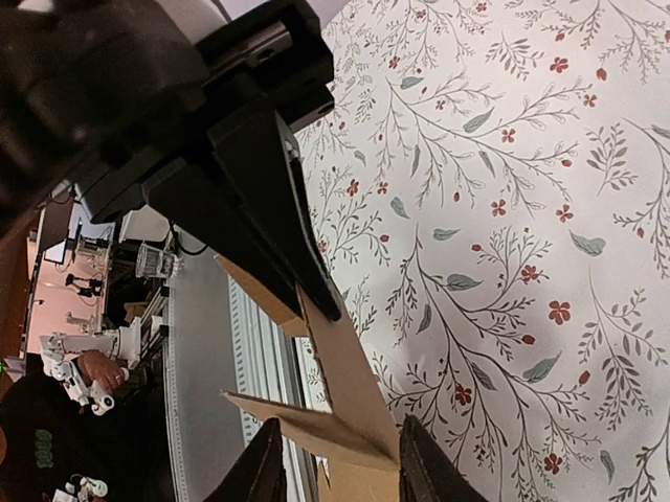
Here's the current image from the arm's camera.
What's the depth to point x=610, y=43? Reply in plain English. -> It's 19.2 centimeters away.
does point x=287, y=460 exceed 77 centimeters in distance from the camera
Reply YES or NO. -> NO
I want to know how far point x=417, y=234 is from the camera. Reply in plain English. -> 31.5 centimeters, roughly.
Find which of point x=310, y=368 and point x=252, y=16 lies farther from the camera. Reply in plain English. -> Point x=310, y=368 is further.
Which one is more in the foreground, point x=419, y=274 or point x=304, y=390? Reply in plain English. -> Point x=419, y=274 sits closer.
